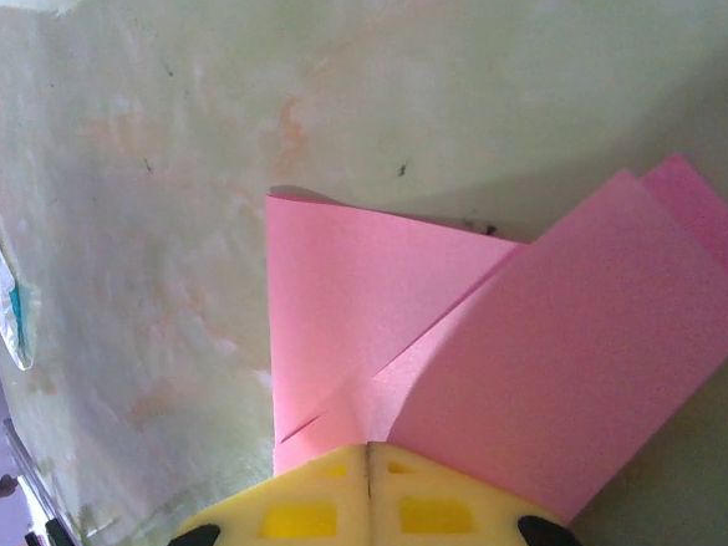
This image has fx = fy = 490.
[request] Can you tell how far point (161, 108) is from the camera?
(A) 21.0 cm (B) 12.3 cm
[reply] B
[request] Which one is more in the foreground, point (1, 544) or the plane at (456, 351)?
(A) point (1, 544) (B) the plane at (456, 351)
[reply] B
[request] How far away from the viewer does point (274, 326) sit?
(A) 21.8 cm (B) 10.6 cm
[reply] B
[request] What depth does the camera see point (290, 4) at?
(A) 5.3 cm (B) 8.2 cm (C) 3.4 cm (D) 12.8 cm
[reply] B
